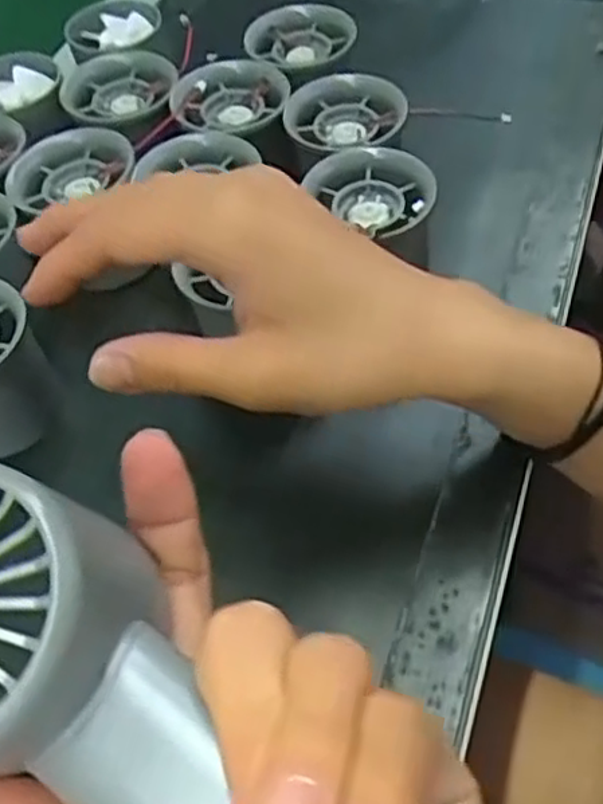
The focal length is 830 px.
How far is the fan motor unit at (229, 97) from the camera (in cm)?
39.9
